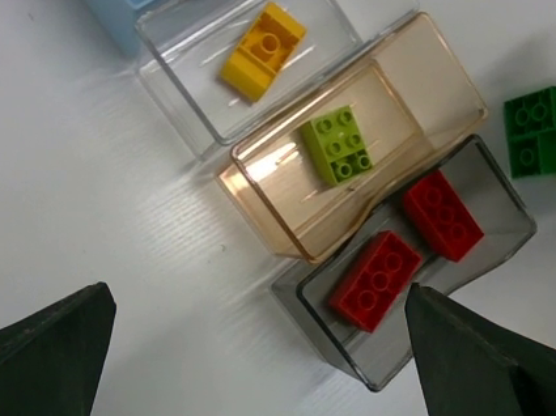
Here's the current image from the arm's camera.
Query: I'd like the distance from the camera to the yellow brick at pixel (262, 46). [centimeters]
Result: 33.1 cm
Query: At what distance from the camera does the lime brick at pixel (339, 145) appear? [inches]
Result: 13.5 in
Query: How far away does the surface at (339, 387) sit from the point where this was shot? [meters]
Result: 0.352 m
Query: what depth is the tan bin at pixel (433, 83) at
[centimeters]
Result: 35.4 cm
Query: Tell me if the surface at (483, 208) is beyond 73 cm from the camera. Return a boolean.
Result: False
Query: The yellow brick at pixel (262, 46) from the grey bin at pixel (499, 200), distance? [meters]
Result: 0.187 m
